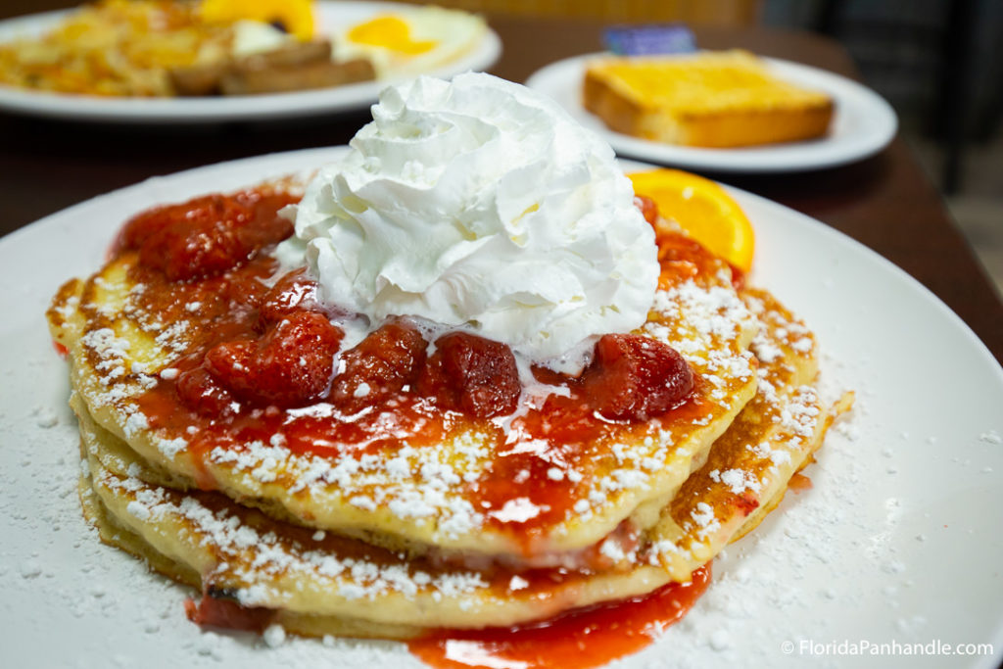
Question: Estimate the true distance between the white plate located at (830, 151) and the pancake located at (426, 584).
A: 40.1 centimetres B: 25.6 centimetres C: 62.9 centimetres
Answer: B

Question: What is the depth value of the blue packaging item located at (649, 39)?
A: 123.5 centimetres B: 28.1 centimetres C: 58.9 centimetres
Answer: C

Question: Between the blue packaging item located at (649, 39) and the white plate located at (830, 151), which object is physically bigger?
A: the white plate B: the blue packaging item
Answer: A

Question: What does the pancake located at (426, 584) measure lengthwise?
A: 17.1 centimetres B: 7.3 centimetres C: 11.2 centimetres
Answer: A

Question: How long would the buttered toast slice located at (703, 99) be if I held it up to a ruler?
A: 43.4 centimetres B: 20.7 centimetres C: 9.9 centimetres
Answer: C

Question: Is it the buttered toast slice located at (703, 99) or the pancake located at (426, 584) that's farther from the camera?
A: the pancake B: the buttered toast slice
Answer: B

